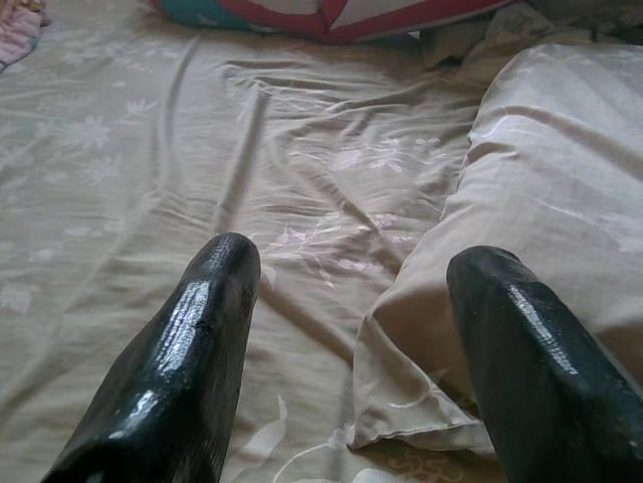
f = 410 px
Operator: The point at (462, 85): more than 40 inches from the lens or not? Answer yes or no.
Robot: No.
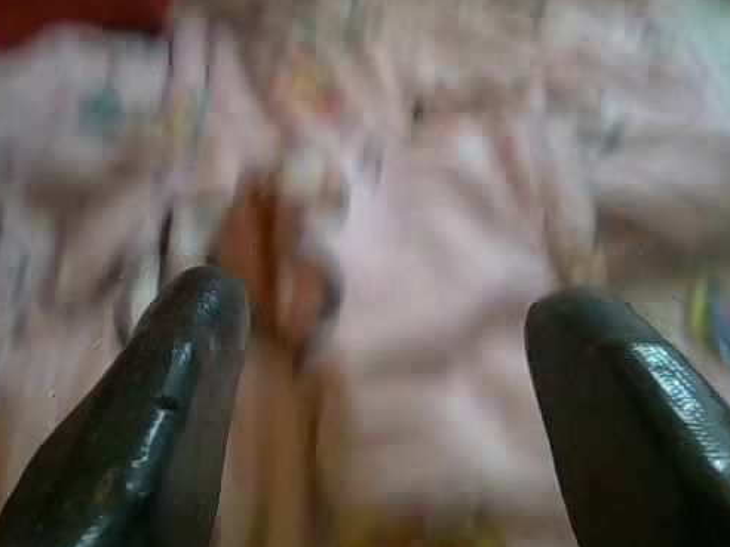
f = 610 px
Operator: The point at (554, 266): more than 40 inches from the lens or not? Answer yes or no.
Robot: No.
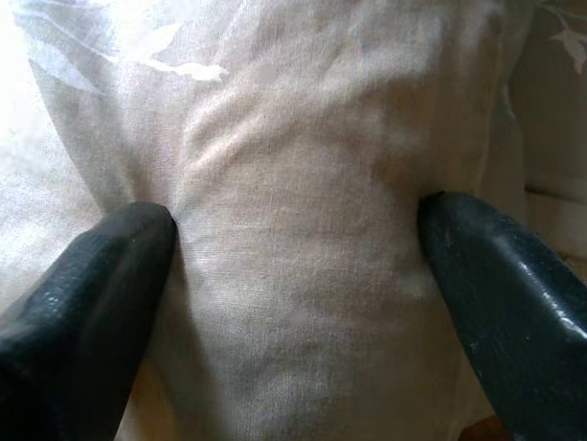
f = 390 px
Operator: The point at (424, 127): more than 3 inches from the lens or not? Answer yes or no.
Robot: Yes.
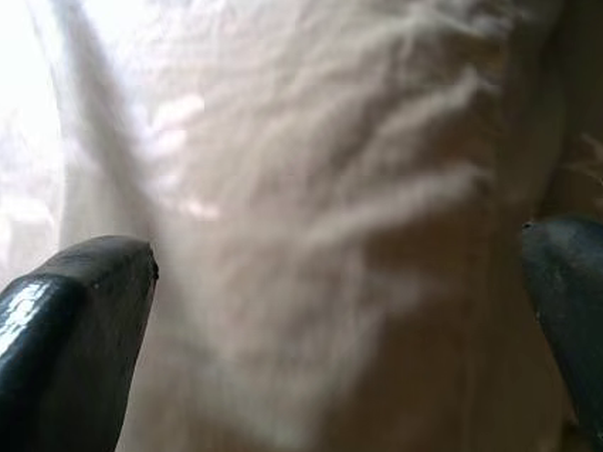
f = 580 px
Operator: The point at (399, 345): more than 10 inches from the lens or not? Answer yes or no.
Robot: No.
